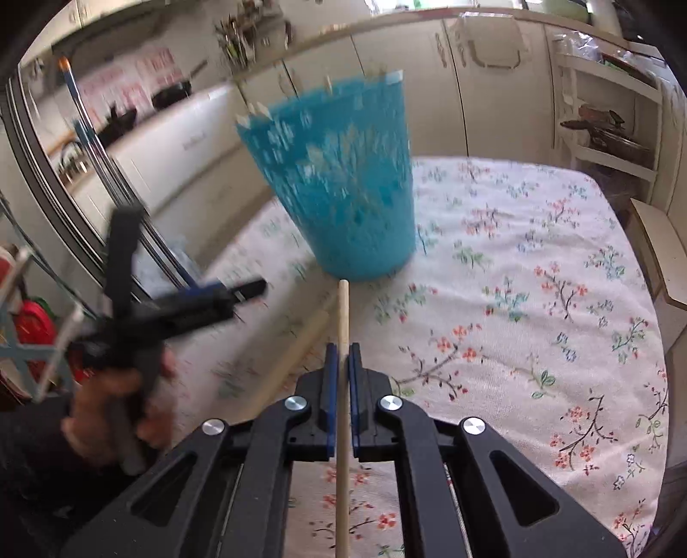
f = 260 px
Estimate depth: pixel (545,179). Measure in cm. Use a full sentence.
Pixel (545,179) lies at roughly 26.1 centimeters from the camera.
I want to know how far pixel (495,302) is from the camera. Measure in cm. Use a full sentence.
In this image, the depth of pixel (495,302) is roughly 18.7 centimeters.
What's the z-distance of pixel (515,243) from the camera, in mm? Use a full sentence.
Measured from the camera, pixel (515,243) is 217 millimeters away.
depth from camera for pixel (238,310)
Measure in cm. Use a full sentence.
In this image, the depth of pixel (238,310) is roughly 26.7 centimeters.
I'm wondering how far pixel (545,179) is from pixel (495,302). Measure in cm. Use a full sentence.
The straight-line distance between pixel (495,302) and pixel (545,179) is 23.6 centimeters.
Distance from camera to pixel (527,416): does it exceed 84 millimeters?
yes
